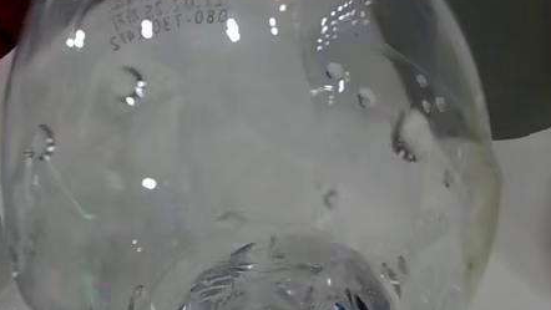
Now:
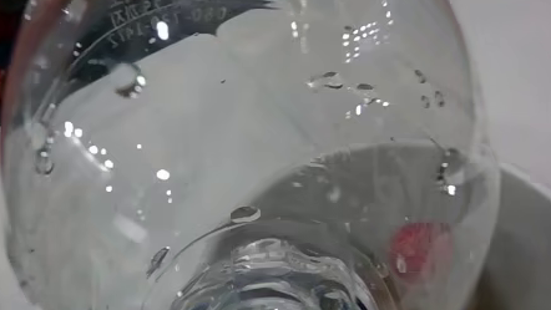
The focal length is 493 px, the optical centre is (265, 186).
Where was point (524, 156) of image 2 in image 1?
out of view
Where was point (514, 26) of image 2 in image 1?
out of view
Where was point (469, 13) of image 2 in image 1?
out of view
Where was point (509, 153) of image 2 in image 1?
out of view
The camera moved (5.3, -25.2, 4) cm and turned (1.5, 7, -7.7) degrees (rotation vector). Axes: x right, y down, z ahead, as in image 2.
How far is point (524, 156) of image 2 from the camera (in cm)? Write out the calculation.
Match in image 1: out of view, so can't triangulate
Depth ≈ 52.0 cm
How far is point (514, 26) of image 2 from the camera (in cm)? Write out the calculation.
Match in image 1: out of view, so can't triangulate
Depth ≈ 63.8 cm
